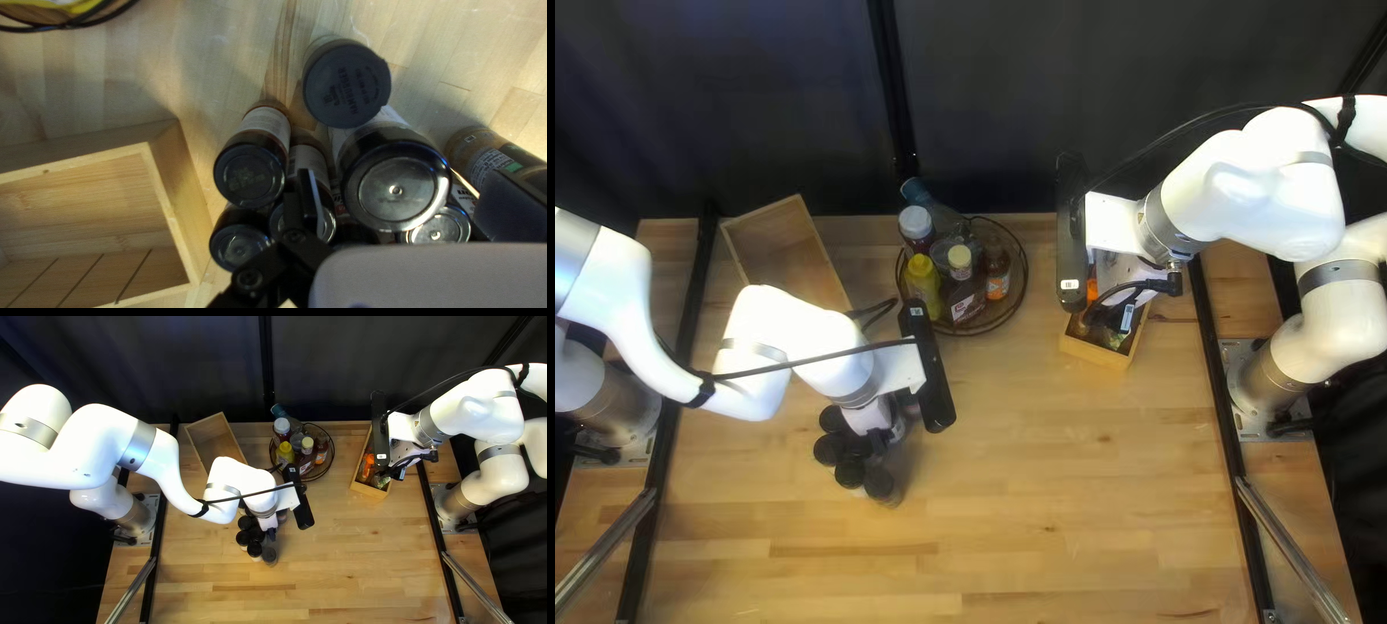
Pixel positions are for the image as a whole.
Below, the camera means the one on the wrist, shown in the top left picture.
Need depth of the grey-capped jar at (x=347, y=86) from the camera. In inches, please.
From where the picture was taken, the grey-capped jar at (x=347, y=86) is about 5.8 in away.

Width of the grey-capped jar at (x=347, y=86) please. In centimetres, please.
The span of the grey-capped jar at (x=347, y=86) from edge to edge is 4.1 cm.

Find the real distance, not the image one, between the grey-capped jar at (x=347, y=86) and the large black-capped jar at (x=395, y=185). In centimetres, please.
The large black-capped jar at (x=395, y=185) lies at a distance from the grey-capped jar at (x=347, y=86) of about 5.5 cm.

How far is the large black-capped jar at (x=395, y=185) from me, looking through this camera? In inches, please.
The large black-capped jar at (x=395, y=185) sits 5.8 in from the camera.

